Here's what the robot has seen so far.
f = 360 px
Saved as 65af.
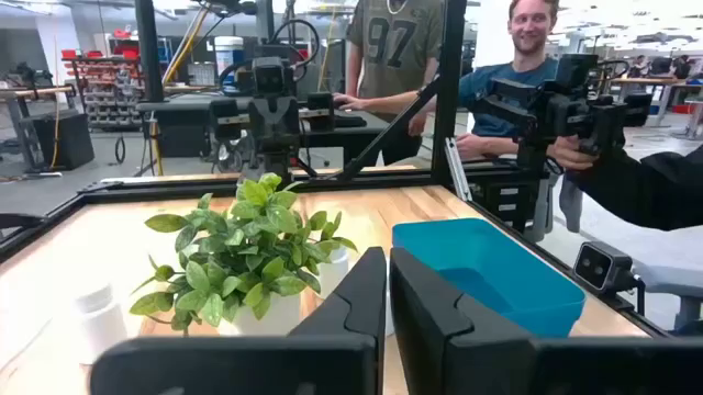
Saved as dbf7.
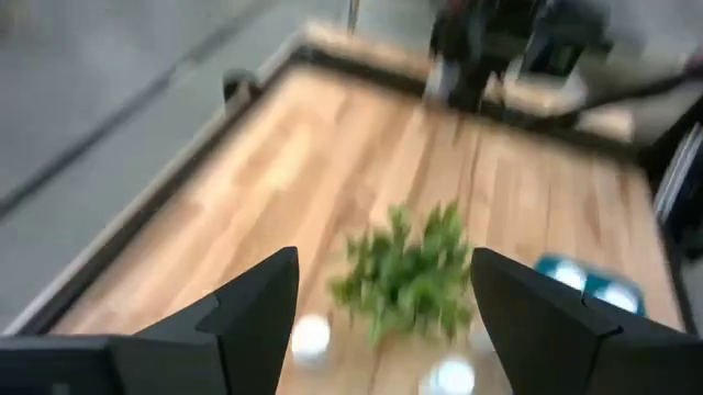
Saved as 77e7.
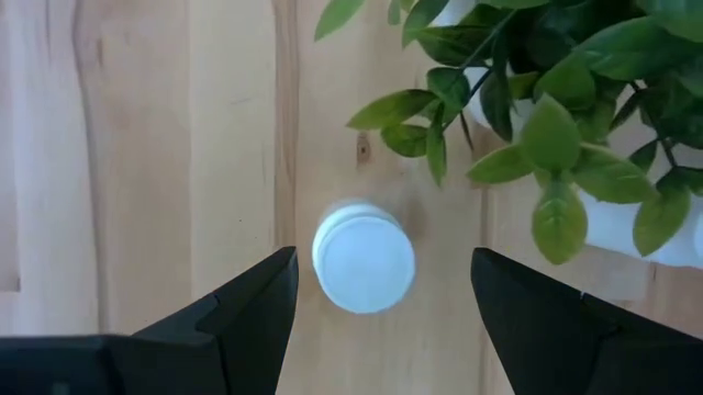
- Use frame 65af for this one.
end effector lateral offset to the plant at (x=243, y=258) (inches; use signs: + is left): 3.8
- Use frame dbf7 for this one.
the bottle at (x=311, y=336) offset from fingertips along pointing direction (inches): 7.3
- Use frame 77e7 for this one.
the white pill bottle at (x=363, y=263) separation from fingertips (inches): 0.7
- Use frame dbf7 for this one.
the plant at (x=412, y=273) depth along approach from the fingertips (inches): 8.2
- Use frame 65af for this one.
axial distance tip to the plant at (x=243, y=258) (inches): 5.6
